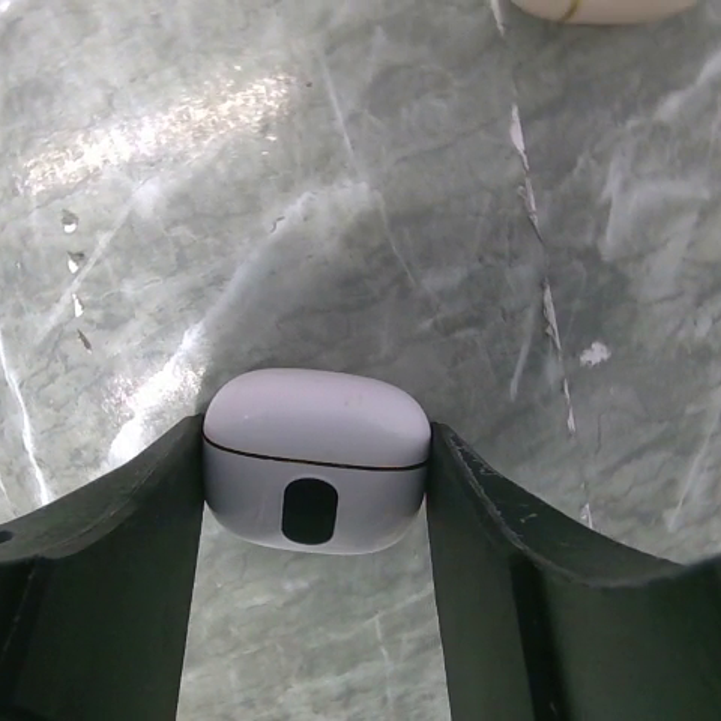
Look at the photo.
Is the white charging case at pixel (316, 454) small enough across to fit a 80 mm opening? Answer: yes
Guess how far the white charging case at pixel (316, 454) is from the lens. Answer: approximately 0.126 m
